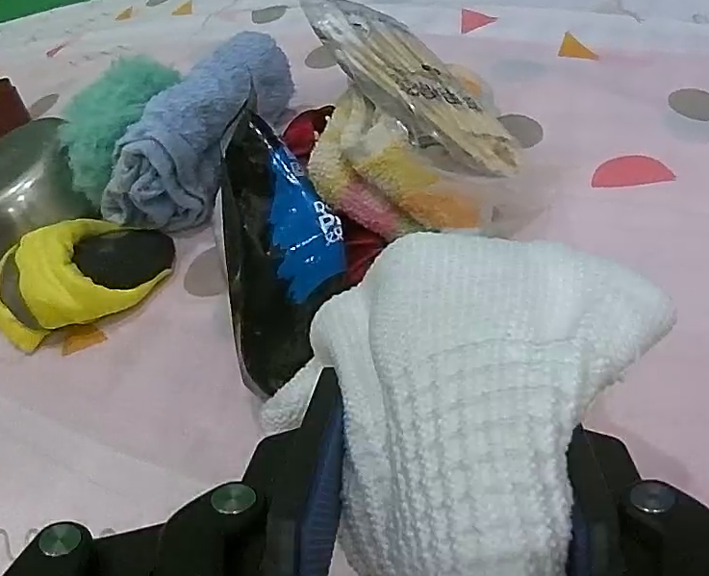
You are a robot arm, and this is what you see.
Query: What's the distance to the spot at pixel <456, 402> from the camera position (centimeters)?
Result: Maybe 10 centimeters.
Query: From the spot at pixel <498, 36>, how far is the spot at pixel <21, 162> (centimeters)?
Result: Approximately 29 centimeters.
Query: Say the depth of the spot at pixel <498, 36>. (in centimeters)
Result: I'd say 33 centimeters.
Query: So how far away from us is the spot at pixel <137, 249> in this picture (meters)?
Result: Estimated at 0.25 meters.
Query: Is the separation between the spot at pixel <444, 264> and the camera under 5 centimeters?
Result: No.
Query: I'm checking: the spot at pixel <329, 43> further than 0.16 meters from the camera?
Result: Yes.
